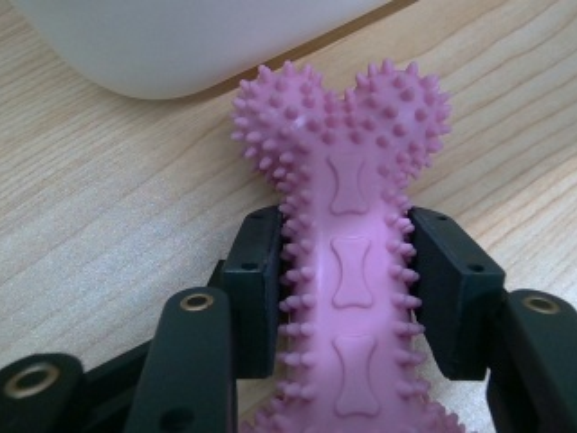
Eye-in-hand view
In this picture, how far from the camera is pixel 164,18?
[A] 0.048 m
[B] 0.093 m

[B] 0.093 m

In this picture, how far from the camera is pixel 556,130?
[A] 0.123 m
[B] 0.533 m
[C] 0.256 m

[A] 0.123 m

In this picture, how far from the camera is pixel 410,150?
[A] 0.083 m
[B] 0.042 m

[A] 0.083 m

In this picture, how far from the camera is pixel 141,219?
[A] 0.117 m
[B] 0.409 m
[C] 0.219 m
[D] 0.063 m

[A] 0.117 m

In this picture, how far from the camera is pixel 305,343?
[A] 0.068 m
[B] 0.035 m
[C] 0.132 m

[A] 0.068 m

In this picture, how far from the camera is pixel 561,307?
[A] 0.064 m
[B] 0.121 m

[A] 0.064 m

